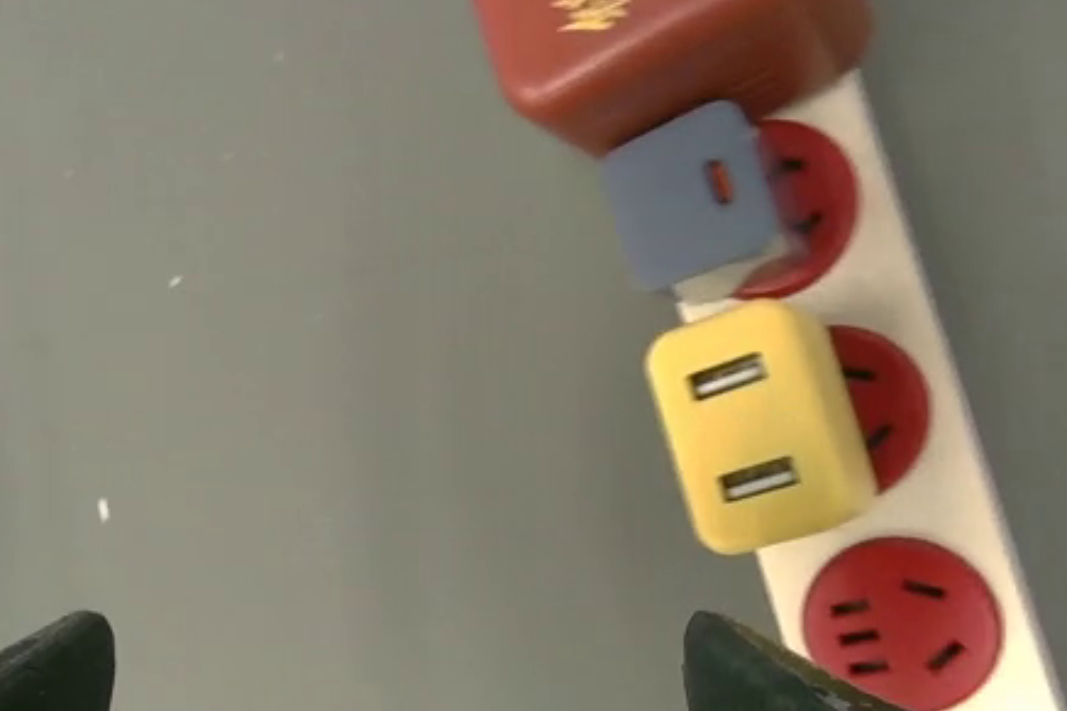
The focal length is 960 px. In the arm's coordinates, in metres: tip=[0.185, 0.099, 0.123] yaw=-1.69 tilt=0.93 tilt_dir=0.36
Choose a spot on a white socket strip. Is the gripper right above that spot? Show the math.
White socket strip: pixel (943, 502)
Going straight down, the gripper lands at: (639, 545)
Offset right in the picture ≈ 0.071 m
Offset up in the picture ≈ 0.017 m
Picture right, in the arm's axes = (cos(yaw), sin(yaw)) = (cos(-1.69), sin(-1.69)) = (-0.119, -0.993)
Picture up, in the arm's axes = (-sin(yaw), cos(yaw)) = (0.993, -0.119)
Move = offset right * picture right + offset up * picture up = 0.071 * (-0.119, -0.993) + 0.017 * (0.993, -0.119) = (0.008, -0.073) m
Goal = tip + move = (0.185, 0.099) + (0.008, -0.073) = (0.193, 0.026) m
Length of the move = sqrt(0.008^2 + (-0.073)^2) = 0.073 m
Lined up (within 0.02 m)? 0.073 >= 0.02, so no
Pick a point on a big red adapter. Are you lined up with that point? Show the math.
Big red adapter: pixel (628, 13)
Going straight down, the gripper lands at: (639, 545)
Offset right in the picture ≈ 0.027 m
Offset up in the picture ≈ 0.096 m
Picture right, in the arm's axes = (cos(yaw), sin(yaw)) = (cos(-1.69), sin(-1.69)) = (-0.119, -0.993)
Picture up, in the arm's axes = (-sin(yaw), cos(yaw)) = (0.993, -0.119)
Move = offset right * picture right + offset up * picture up = 0.027 * (-0.119, -0.993) + 0.096 * (0.993, -0.119) = (0.092, -0.038) m
Goal = tip + move = (0.185, 0.099) + (0.092, -0.038) = (0.277, 0.061) m
Length of the move = sqrt(0.092^2 + (-0.038)^2) = 0.100 m
Lined up (within 0.02 m)? 0.100 >= 0.02, so no
